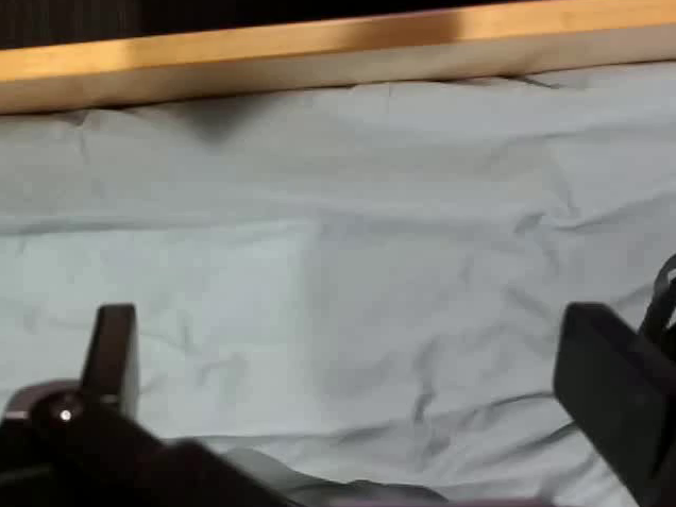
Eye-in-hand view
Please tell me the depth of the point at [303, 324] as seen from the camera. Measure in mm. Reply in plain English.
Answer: The range from the camera to the point at [303, 324] is 619 millimetres.
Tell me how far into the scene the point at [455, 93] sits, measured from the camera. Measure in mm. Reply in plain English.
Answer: From the viewpoint of this photo, the point at [455, 93] is 595 millimetres away.
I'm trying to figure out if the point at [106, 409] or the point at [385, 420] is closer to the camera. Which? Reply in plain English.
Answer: Looking at the point at [106, 409] and the point at [385, 420], what sits nearer the lens is the point at [106, 409].
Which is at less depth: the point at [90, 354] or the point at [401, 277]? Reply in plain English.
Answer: Of the point at [90, 354] and the point at [401, 277], the one in front from the camera's view is the point at [90, 354].
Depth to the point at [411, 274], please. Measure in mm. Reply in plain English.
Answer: Measured from the camera, the point at [411, 274] is 611 millimetres away.
